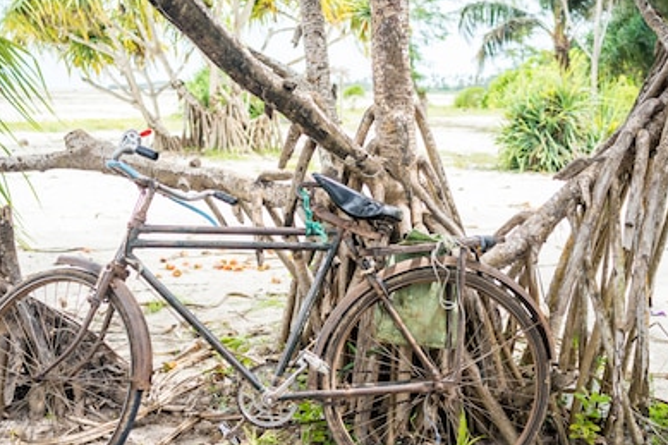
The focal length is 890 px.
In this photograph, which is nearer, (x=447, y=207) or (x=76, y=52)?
(x=447, y=207)

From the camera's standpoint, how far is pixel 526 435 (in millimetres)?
2925

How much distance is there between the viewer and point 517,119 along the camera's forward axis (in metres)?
13.7

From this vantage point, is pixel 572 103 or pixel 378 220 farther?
pixel 572 103

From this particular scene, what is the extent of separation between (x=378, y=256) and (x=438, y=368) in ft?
1.54

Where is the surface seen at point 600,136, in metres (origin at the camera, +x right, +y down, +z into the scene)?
(4.19, -1.35, 14.08)

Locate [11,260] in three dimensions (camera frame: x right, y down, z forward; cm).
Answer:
(-135, 16, 371)

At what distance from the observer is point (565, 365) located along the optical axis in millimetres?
3167

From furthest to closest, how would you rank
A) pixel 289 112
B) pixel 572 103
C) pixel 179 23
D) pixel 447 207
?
1. pixel 572 103
2. pixel 447 207
3. pixel 289 112
4. pixel 179 23

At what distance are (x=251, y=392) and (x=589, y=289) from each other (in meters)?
1.23

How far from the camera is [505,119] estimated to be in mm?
14400

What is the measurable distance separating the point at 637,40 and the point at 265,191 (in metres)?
24.8

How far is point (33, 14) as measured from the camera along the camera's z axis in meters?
16.6

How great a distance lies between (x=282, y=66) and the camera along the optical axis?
3841 millimetres

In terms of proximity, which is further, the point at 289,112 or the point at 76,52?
the point at 76,52

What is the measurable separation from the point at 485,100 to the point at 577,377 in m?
29.6

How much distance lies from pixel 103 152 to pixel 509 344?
1692 millimetres

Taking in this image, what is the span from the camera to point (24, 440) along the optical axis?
327cm

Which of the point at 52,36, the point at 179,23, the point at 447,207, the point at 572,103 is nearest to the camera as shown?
the point at 179,23

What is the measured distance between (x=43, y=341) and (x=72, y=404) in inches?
11.7

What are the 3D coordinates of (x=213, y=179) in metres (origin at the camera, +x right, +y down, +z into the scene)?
(-0.47, -0.17, 3.52)

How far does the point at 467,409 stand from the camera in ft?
10.7

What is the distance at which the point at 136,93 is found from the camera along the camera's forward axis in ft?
57.1
